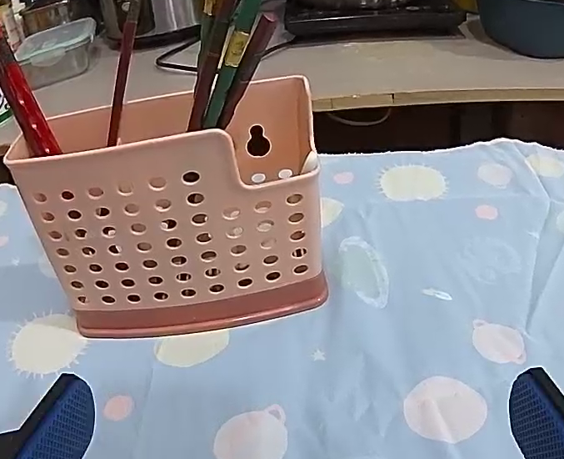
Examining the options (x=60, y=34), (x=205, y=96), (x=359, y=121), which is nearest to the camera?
(x=205, y=96)

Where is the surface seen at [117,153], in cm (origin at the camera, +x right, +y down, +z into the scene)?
(-8.9, -4.1, 26.8)

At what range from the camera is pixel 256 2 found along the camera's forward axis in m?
0.224

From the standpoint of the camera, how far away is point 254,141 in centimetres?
34.4

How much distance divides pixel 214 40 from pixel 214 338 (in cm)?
19.4

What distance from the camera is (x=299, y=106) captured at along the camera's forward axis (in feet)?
1.073

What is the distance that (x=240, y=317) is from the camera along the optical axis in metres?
0.353

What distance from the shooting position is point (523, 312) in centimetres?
32.5

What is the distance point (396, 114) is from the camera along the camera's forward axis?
0.674 meters

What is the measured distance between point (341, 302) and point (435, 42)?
538 mm

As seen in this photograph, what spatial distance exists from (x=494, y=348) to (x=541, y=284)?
0.077m

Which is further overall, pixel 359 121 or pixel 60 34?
pixel 60 34

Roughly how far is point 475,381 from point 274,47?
1.952 ft

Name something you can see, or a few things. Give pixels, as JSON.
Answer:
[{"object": "holder", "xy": [277, 167]}]

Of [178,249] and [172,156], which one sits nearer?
[172,156]

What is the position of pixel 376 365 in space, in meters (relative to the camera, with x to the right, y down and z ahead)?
(0.058, 0.084, 0.307)

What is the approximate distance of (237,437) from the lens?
27.8 cm

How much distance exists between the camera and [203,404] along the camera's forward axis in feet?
0.981
